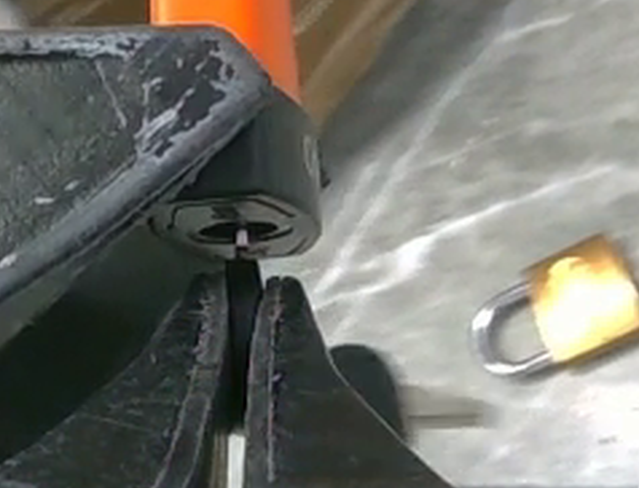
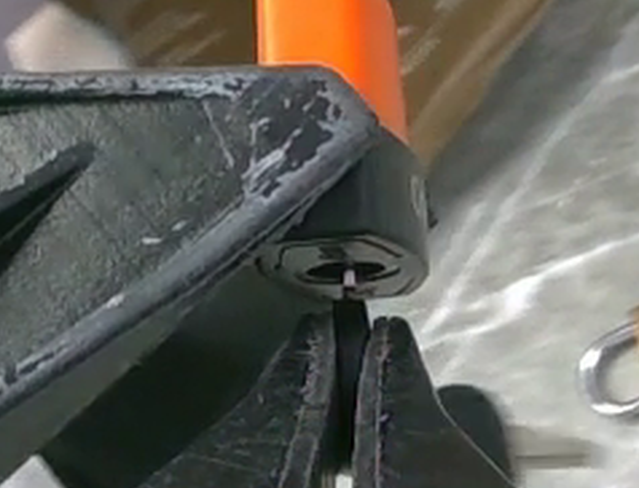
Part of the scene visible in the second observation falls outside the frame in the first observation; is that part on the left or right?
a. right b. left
b. left

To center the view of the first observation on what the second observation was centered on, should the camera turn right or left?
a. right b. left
b. left

